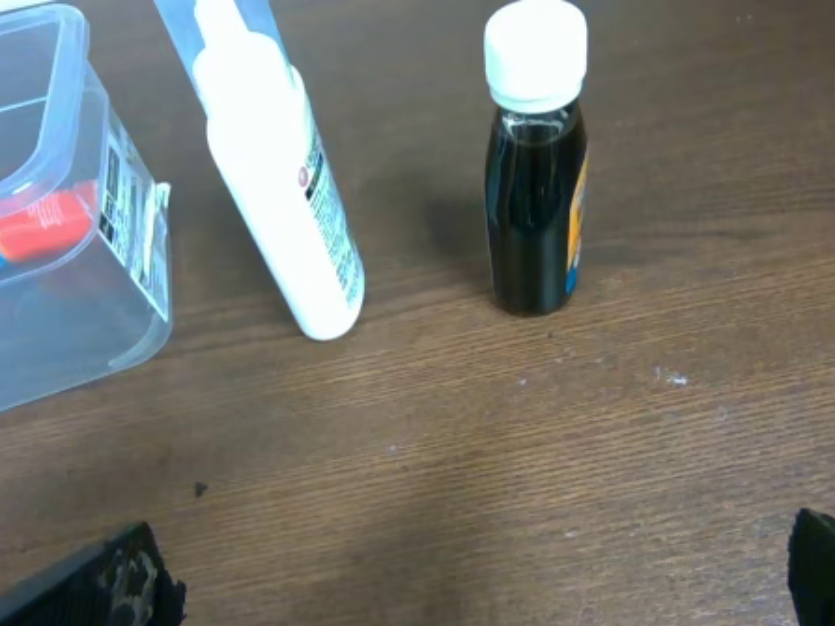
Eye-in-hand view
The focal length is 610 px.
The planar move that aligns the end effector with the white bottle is 5.8 centimetres left and 5.0 centimetres up.
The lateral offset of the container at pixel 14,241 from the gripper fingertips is 14.1 centimetres left.
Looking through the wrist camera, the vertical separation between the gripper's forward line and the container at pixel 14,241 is 1.8 centimetres up.
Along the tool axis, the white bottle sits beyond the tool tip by 11.9 centimetres.
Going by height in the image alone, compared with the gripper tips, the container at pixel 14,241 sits higher.
